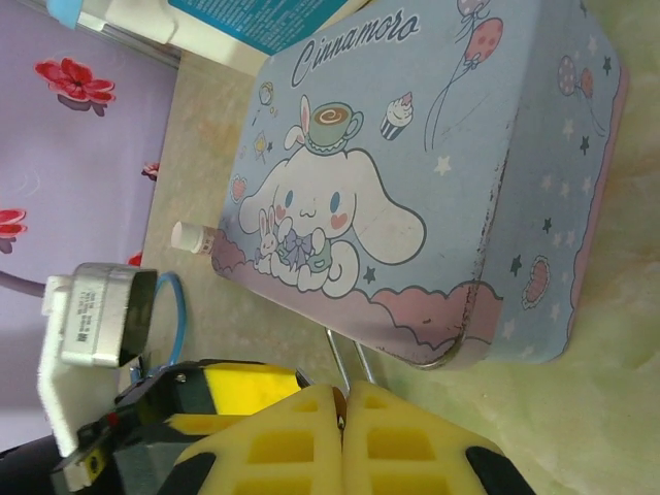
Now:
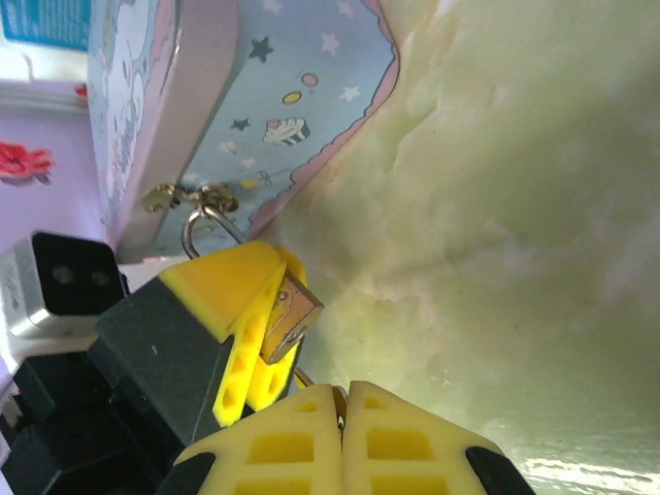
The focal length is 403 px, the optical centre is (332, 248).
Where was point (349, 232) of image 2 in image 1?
[539, 387]
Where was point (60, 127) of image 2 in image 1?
[132, 63]
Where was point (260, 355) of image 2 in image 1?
out of view
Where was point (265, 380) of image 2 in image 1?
out of view
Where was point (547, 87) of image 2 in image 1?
out of view
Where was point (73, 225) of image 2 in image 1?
[113, 166]
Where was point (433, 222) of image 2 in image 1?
out of view
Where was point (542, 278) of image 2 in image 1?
out of view
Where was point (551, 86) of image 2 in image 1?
out of view
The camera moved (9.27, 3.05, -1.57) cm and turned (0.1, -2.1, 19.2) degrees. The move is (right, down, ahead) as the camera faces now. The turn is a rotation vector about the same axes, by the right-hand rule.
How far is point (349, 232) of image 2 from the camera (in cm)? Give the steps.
Same point in image 1: (539, 387)
Lens distortion: small
Corrected for the turn = (539, 387) rotated by (-0.1, 2.1, -19.2) degrees = (593, 311)
Disparity in x = 593 - 349 = 244 px
Pixels from centre = 593 - 332 = 261 px
Depth = (focal length · move right - pixels from centre · move ahead) / disparity = (403 · 9.27 - 261 · (-1.57)) / 244 = (3735.81 - (-409.77)) / 244 = 4145.58 / 244 = 17.0 cm
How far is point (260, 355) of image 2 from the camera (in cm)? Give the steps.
Same point in image 1: out of view, so can't triangulate
Depth by eye ≈ 14.8 cm
